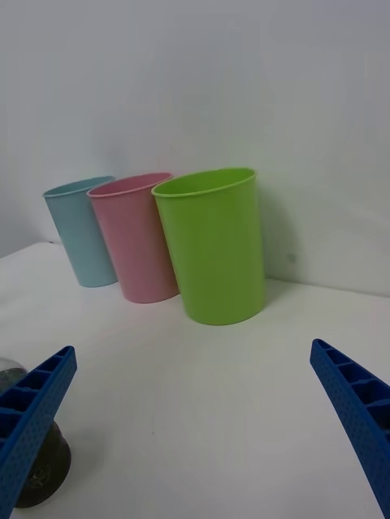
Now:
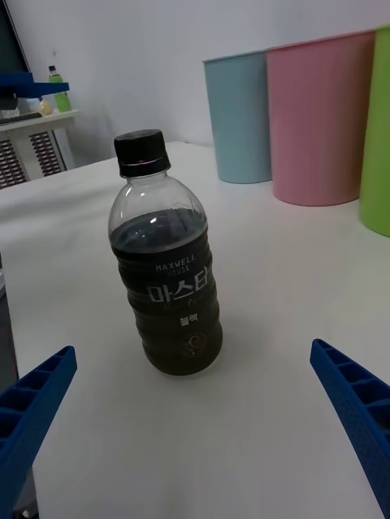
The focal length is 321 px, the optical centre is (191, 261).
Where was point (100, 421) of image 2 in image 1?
out of view
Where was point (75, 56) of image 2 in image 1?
out of view
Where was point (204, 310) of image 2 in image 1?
[41, 447]
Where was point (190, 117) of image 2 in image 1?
[49, 222]
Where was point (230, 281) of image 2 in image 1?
[82, 396]
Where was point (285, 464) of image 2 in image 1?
out of view
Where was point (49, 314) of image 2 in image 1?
out of view
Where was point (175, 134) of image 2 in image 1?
[39, 235]
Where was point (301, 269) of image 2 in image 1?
[138, 370]
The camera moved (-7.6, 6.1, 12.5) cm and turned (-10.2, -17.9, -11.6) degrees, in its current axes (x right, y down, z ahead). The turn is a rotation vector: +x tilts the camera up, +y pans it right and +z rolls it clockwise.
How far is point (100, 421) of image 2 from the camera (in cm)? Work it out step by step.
Same point in image 1: out of view, so can't triangulate
Depth by eye: about 23.6 cm
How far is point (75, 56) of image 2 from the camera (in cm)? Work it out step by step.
Same point in image 1: out of view, so can't triangulate
Depth by eye: about 169.8 cm
